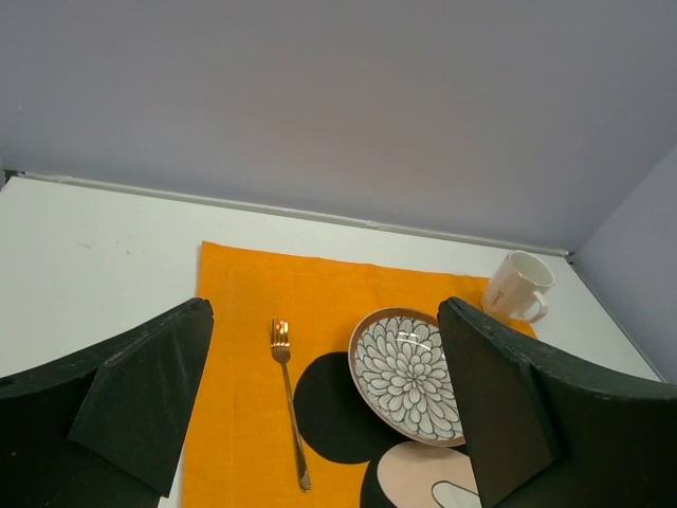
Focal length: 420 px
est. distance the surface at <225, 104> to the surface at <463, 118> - 16 inches
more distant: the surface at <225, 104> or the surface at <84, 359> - The surface at <225, 104>
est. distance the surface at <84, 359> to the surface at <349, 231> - 28 inches
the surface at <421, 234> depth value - 34 inches
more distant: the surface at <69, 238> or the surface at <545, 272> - The surface at <545, 272>
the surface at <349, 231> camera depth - 31 inches
